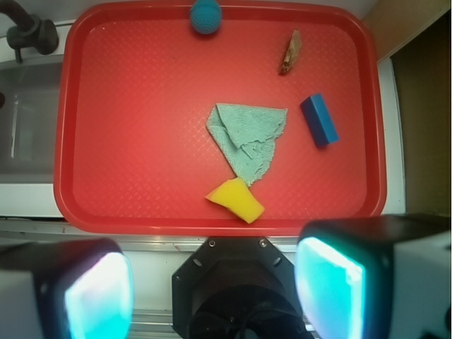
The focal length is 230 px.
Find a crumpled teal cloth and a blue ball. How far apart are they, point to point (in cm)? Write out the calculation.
Crumpled teal cloth: at (248, 136), depth ≈ 29.9 cm
Blue ball: at (206, 16), depth ≈ 29.1 cm
Gap across the image ≈ 16.4 cm
Depth gap = 29.9 - 29.1 = 0.8 cm
Distance = sqrt(gap across the image^2 + depth gap^2) = sqrt(16.4^2 + 0.8^2) = 16.4 cm
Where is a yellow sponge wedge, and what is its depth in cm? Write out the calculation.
Location: (236, 199)
Opposite edges: (221, 184), (250, 222)
Size in the image = sqrt((250 - 221)^2 + (222 - 184)^2) = 48 px
Physical size ≈ 5.8 cm
Distance from the camera = focal length * physical size / size in the image = 230 * 5.8 / 48 = 27.8 cm
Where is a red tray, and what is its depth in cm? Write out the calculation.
Location: (141, 142)
Opposite edges: (58, 117), (381, 117)
Size in the image = 381 - 58 = 323 px
Physical size ≈ 42.4 cm
Distance from the camera = focal length * physical size / size in the image = 230 * 42.4 / 323 = 30.2 cm
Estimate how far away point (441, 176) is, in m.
0.254
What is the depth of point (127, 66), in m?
0.314
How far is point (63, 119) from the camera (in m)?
0.294
